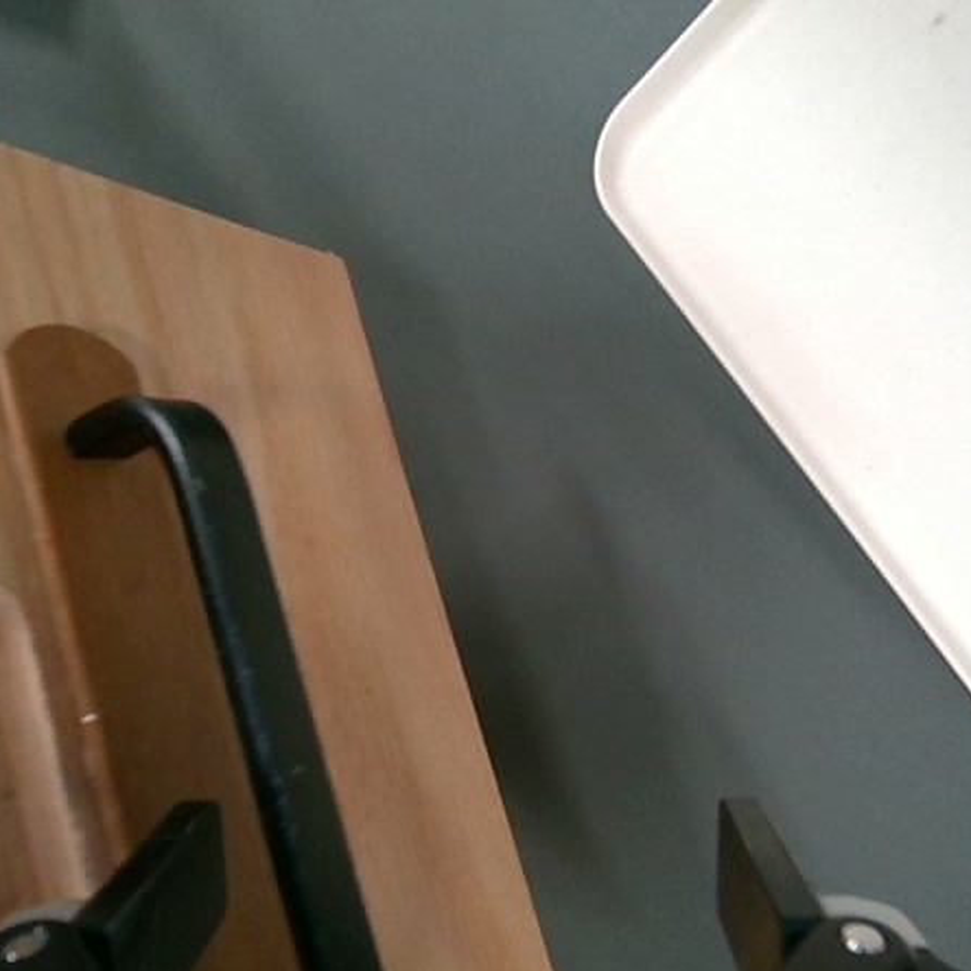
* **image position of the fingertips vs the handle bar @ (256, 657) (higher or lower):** lower
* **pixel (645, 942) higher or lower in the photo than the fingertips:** lower
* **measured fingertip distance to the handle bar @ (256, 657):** 4.8 cm
